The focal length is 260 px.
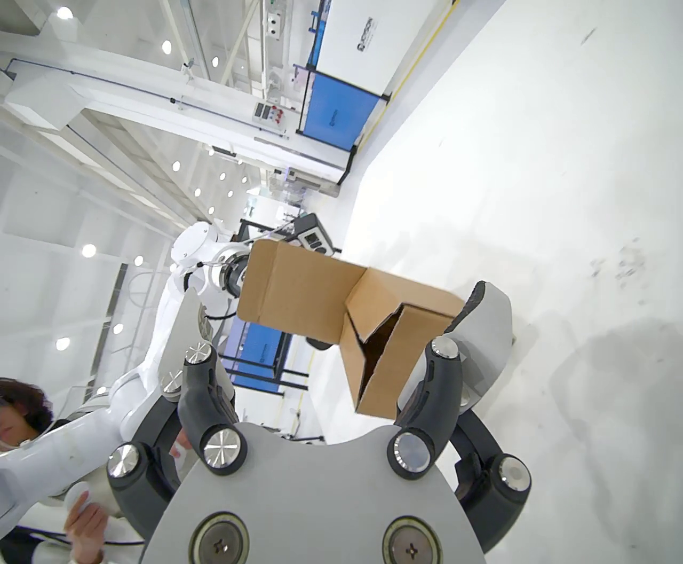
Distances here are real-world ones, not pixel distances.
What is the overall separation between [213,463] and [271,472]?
0.041 feet

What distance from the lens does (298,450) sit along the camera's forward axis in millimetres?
59

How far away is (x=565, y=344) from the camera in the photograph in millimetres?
125

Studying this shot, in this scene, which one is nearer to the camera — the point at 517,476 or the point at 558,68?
the point at 517,476

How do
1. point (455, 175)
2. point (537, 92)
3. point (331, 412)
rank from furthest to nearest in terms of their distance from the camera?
point (331, 412) > point (455, 175) > point (537, 92)

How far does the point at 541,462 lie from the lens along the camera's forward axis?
4.63 inches

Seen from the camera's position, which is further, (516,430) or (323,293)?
(323,293)

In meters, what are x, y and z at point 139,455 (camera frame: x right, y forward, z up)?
(-0.048, 0.063, -0.047)

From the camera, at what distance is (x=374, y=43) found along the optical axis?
6.996 feet

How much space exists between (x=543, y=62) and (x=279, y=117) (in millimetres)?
3666

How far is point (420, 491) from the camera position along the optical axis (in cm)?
4.9

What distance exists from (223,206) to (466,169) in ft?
17.180

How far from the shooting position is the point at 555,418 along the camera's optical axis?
0.388ft

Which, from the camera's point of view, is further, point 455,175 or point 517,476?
point 455,175

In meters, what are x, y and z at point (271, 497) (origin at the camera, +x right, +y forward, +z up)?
(-0.011, 0.050, -0.045)

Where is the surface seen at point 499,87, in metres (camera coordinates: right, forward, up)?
(0.170, 0.228, 0.181)

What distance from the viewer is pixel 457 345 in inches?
3.16

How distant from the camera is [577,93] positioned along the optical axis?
0.480 ft

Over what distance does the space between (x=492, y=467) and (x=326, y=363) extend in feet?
1.732

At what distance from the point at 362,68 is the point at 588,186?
295.7cm

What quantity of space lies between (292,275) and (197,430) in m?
0.161

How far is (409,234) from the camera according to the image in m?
0.344

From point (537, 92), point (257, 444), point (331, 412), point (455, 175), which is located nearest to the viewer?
point (257, 444)
